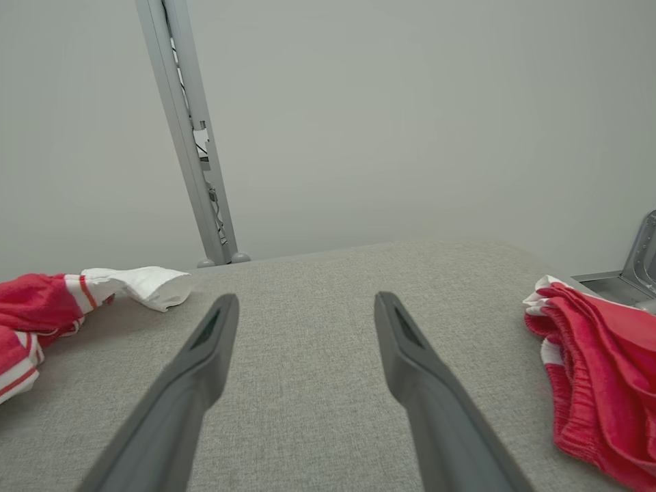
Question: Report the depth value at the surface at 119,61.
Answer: roughly 49.7 centimeters

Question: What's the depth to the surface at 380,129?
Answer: roughly 62.4 centimeters

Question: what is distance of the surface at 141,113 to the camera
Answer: roughly 53.5 centimeters

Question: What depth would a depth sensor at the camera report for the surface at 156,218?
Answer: roughly 61.3 centimeters

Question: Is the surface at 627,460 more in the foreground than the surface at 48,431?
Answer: yep

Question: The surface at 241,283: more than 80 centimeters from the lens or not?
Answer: nope

